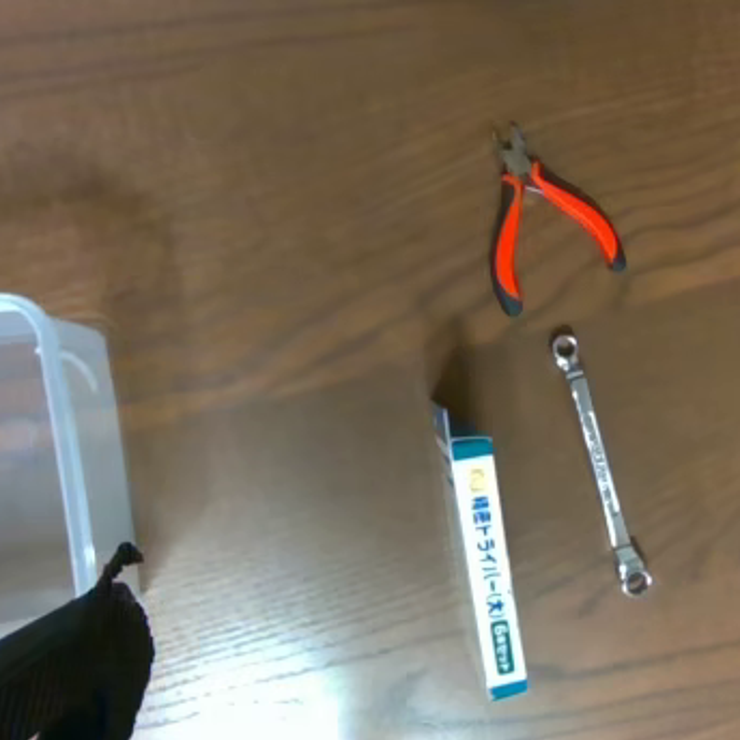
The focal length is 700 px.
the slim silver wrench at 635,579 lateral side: Right
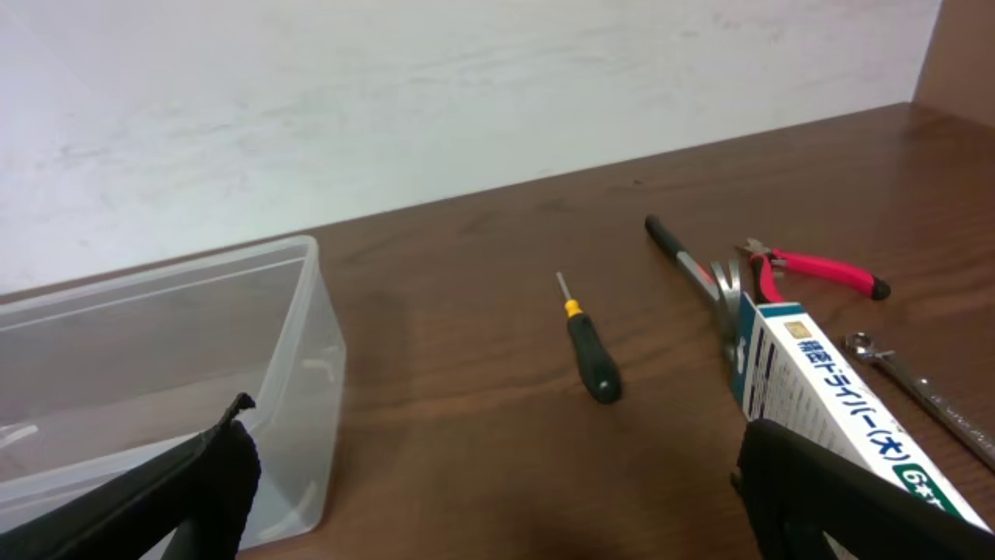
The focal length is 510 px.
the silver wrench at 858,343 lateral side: Right
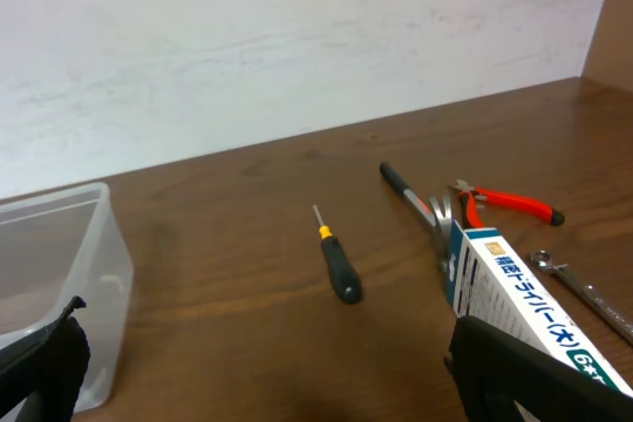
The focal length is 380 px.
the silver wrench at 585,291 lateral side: Right
